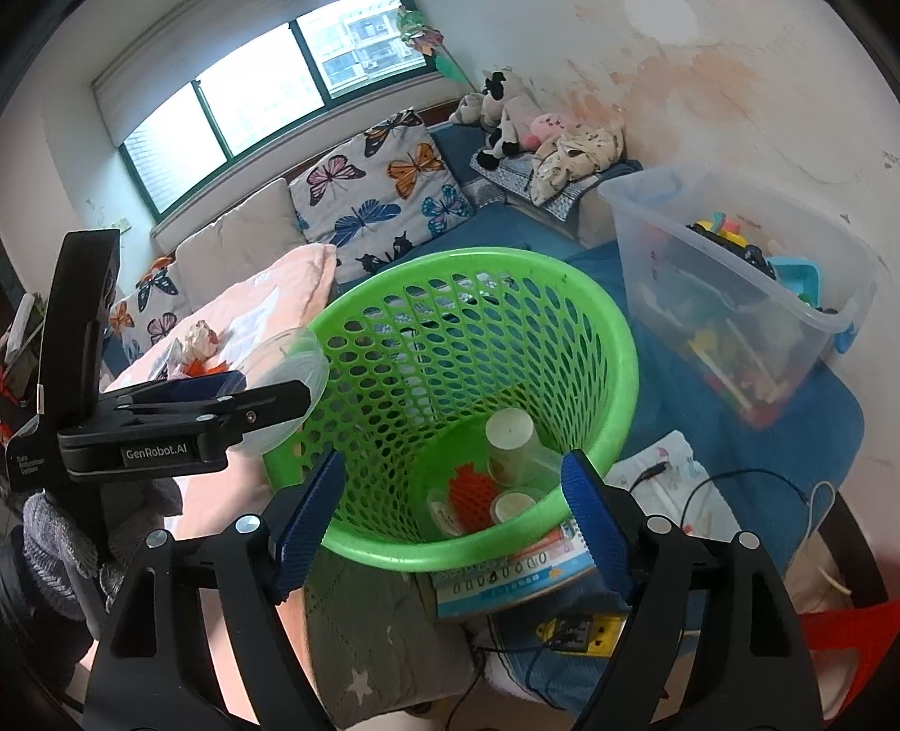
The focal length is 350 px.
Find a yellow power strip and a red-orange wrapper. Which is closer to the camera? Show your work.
Yellow power strip: at (574, 630), depth ≈ 23.9 cm
Red-orange wrapper: at (472, 489), depth ≈ 37.9 cm
Comparison: 23.9 < 37.9
Closer to the camera: yellow power strip
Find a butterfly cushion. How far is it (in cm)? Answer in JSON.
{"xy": [388, 191], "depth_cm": 107.3}
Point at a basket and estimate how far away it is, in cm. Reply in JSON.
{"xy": [619, 348], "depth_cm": 19.6}
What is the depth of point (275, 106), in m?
1.440
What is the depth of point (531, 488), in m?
0.376
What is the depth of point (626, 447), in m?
0.436
